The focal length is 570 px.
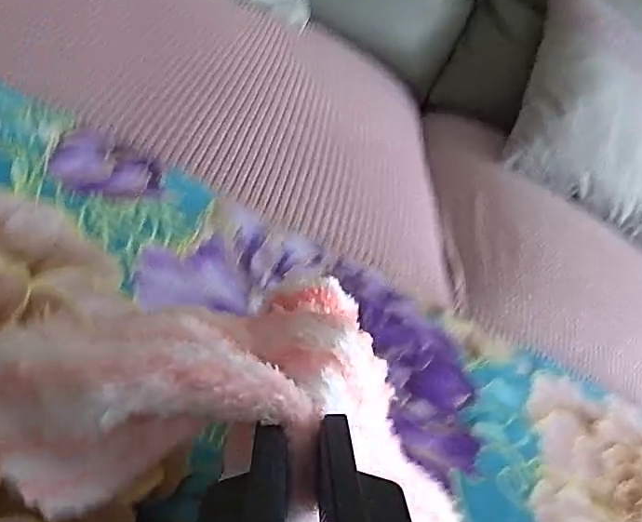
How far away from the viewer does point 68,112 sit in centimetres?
34.9

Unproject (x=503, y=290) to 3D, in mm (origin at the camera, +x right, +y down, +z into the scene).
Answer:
(164, 26, 495)

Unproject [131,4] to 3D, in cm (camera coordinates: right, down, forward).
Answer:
(-18.5, -25.8, 50.8)

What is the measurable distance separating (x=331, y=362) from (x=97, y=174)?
0.227 metres

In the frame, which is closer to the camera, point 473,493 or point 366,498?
point 366,498

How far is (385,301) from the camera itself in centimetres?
35.8

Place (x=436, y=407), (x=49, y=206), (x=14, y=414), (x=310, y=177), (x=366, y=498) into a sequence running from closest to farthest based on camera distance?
1. (x=366, y=498)
2. (x=14, y=414)
3. (x=49, y=206)
4. (x=436, y=407)
5. (x=310, y=177)

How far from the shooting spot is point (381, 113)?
2.080ft

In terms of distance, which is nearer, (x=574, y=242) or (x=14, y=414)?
(x=14, y=414)

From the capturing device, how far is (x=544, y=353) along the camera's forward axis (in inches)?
17.90

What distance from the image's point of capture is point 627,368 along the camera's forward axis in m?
0.485

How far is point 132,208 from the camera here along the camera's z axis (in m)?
0.299

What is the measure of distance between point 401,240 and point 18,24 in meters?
0.364

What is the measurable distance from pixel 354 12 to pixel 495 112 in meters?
0.280

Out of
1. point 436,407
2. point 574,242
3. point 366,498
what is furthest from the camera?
point 574,242

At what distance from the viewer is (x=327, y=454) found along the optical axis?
10.5 cm

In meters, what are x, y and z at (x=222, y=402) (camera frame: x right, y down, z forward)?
(-0.021, 0.031, 0.120)

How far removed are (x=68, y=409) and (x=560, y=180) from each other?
72.9cm

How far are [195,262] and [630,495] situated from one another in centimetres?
32.4

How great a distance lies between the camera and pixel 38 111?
0.330m

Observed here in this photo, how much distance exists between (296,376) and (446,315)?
268mm

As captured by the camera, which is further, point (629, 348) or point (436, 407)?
point (629, 348)

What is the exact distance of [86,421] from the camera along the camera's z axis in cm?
12.1
